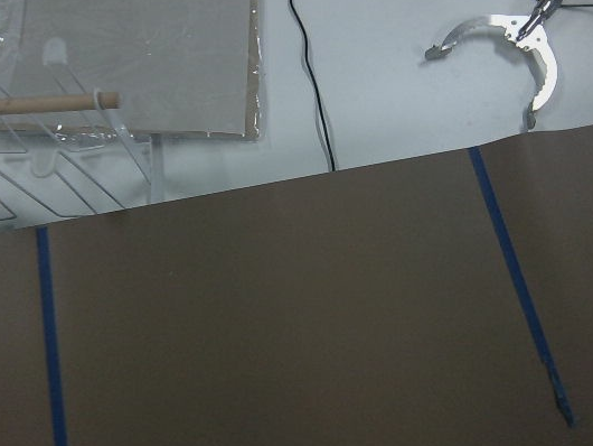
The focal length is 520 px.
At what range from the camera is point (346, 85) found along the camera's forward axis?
63.1 cm

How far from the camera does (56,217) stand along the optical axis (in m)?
0.571

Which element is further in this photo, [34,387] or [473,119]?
[473,119]

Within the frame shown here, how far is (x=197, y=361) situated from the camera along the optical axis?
432 mm

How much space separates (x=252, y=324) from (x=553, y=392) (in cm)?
25.6

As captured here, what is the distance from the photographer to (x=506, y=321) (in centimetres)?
44.7

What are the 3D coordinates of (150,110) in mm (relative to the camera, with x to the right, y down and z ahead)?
(-170, -131, 607)

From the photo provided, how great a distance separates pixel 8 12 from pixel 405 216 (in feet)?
1.835

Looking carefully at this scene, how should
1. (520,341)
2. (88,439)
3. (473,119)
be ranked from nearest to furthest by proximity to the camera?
(88,439)
(520,341)
(473,119)

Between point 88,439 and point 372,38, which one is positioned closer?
point 88,439

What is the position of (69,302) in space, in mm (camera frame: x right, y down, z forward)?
(-193, 67, 444)

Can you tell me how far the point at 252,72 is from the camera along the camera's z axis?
62.8 centimetres

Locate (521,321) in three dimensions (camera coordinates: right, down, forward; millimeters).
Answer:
(193, 84, 447)

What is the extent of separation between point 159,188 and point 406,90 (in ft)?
1.035

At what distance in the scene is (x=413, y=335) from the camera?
442mm

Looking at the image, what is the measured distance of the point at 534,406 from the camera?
1.403ft

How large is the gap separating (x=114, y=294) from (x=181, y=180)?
182 mm

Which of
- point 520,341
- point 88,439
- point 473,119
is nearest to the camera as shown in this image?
point 88,439

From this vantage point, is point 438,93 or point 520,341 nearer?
point 520,341

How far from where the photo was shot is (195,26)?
645mm

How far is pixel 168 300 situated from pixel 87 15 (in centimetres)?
41.6

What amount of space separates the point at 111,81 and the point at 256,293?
0.343 m

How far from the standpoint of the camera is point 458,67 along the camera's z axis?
640 millimetres
